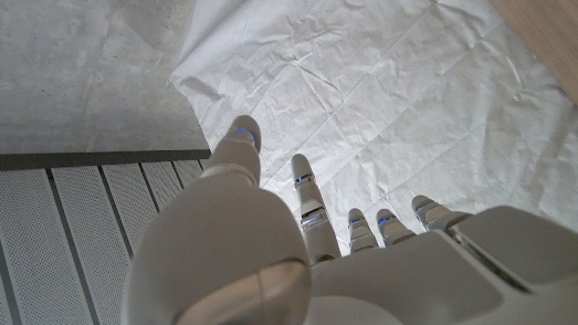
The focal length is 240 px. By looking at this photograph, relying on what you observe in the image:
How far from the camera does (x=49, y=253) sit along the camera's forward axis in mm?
1063

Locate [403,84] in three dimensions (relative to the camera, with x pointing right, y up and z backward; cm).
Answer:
(25.0, 15.3, -53.4)

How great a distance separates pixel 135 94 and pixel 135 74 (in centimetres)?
11.5

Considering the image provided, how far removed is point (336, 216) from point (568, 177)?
1.421 ft

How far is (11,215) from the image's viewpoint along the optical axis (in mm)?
1069

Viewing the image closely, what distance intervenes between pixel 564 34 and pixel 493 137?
0.16 metres

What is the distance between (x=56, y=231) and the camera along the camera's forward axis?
1.12 m

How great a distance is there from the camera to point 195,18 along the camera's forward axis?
39.65 inches

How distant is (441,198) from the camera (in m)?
0.48

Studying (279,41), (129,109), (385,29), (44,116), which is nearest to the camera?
(385,29)

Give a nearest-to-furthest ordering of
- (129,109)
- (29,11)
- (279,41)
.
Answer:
(279,41)
(29,11)
(129,109)

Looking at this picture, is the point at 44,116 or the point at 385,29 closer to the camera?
the point at 385,29

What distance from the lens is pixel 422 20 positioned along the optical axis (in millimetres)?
514

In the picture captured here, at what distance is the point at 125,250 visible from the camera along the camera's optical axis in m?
1.24

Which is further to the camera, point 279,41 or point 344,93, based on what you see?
point 279,41

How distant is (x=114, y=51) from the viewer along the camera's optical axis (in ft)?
3.49

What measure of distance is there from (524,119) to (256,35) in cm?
70.6

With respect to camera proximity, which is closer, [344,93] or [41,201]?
[344,93]

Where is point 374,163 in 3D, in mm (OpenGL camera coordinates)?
(203, -3, -573)

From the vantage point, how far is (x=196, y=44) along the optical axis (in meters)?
1.01

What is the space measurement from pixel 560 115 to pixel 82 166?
181.4cm

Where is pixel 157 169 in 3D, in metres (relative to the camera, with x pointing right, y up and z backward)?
(-0.840, -0.050, -1.623)

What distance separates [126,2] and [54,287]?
41.68 inches
